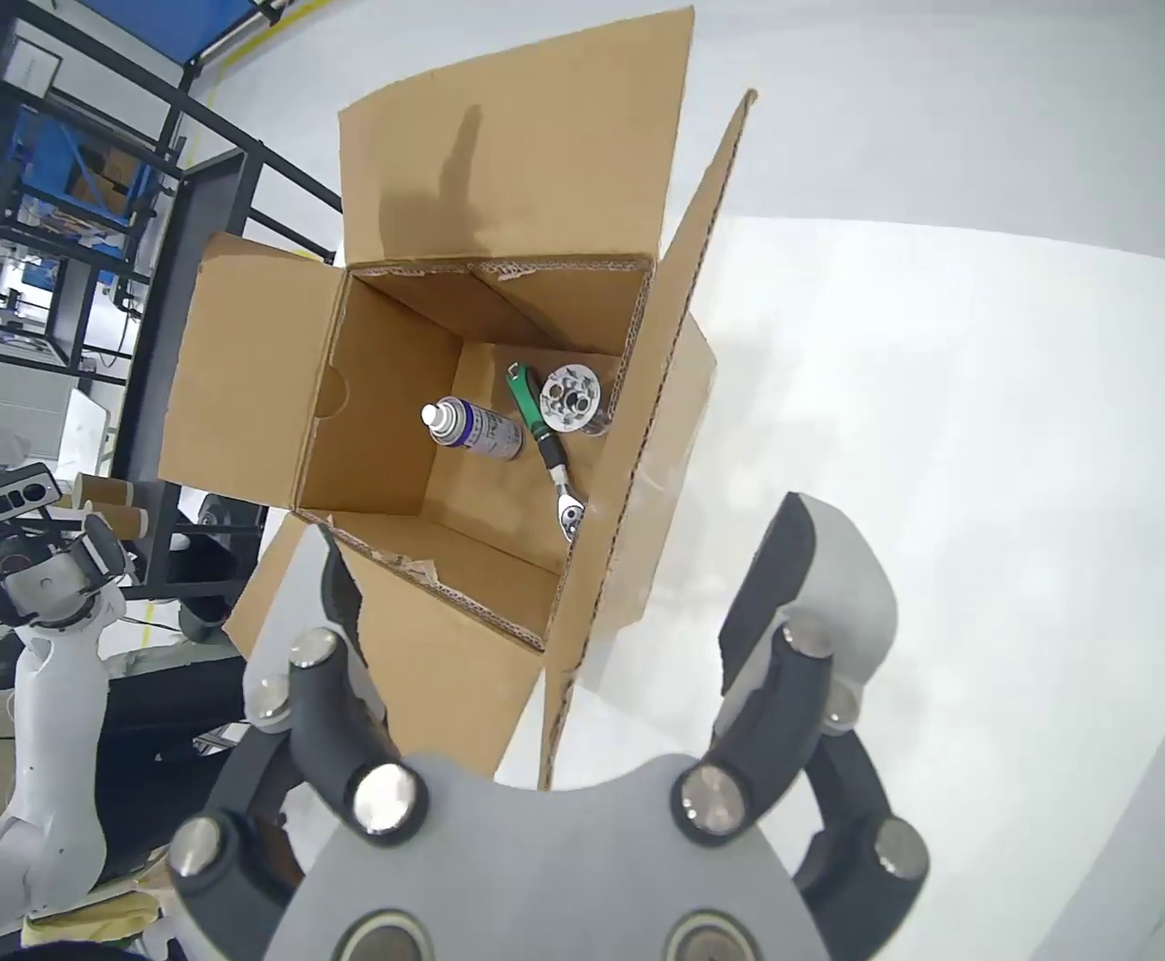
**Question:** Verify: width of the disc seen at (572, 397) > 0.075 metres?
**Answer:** nope

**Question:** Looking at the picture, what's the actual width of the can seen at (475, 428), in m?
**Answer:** 0.041 metres

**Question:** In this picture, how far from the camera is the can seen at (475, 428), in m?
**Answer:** 0.396 metres

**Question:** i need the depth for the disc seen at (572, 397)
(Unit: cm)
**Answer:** 38.4 centimetres

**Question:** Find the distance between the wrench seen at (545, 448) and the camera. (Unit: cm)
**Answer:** 42.3 centimetres

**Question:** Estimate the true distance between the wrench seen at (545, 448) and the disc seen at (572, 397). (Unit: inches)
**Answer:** 2.5 inches

